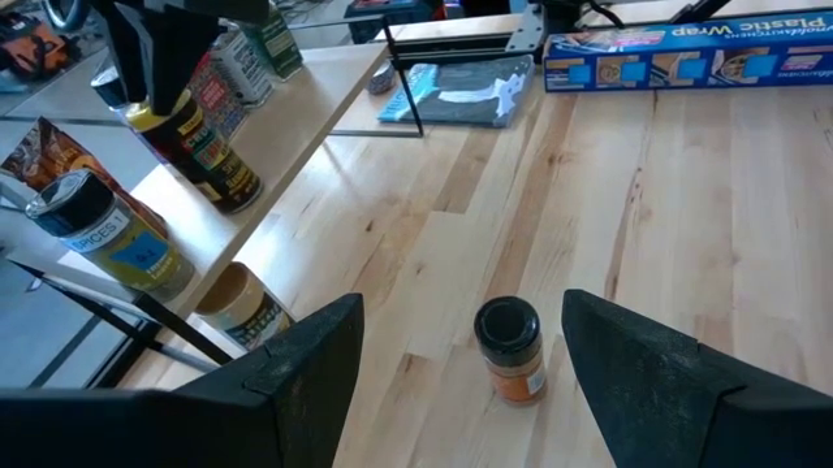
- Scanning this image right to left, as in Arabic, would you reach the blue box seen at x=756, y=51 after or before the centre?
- before
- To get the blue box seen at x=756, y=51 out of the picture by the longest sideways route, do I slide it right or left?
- left
